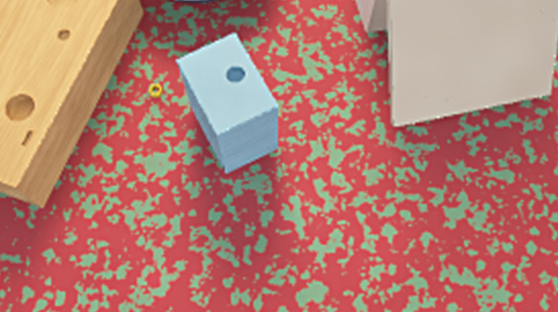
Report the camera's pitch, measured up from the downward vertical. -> ~21 deg
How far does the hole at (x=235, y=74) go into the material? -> ~0.7 cm
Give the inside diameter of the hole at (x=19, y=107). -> ~2.2 cm
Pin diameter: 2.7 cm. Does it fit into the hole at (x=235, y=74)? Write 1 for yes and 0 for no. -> 0
